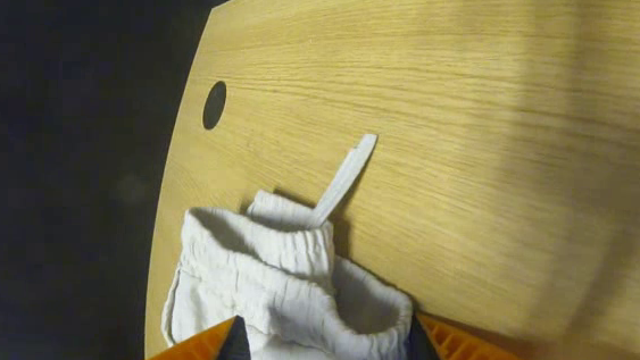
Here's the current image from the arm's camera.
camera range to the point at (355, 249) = 7 inches.
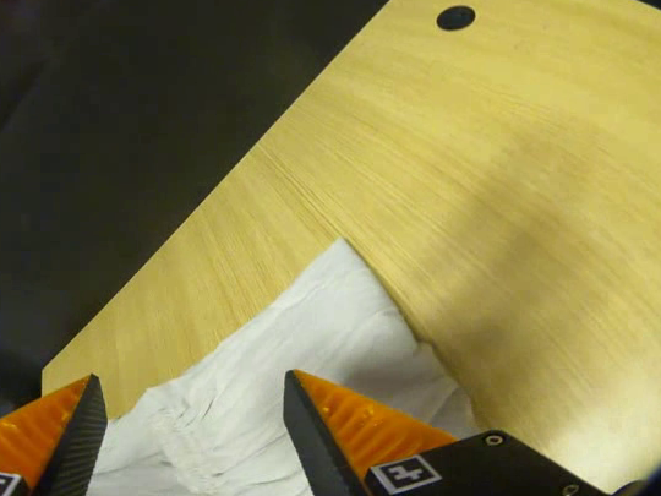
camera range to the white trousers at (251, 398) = 13 inches.
